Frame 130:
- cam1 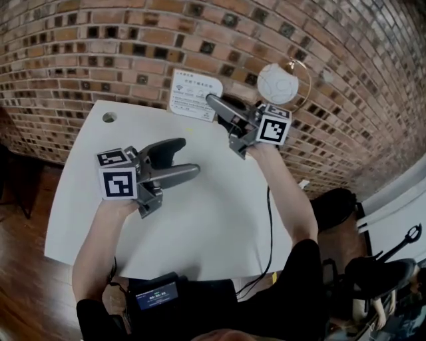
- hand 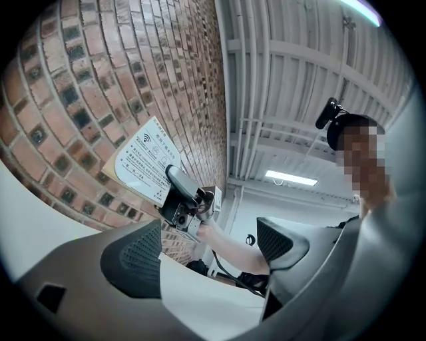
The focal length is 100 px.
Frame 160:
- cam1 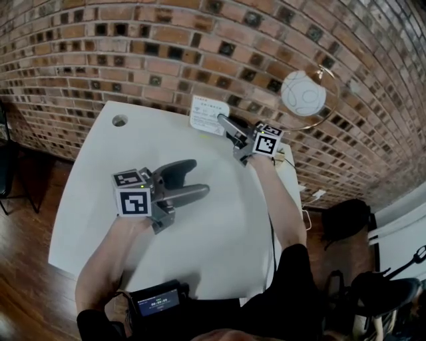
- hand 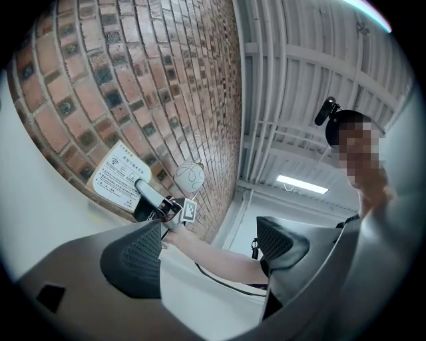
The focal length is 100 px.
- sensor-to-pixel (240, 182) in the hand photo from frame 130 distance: 2704 mm
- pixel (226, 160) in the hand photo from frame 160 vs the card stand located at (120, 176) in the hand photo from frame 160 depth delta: 1104 mm
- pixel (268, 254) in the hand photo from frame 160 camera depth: 60 mm
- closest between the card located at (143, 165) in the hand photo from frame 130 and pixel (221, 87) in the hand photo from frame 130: the card located at (143, 165) in the hand photo from frame 130
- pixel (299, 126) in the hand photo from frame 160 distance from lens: 1307 mm
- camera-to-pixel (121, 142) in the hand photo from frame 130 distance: 274 mm
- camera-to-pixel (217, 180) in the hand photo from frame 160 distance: 1176 mm
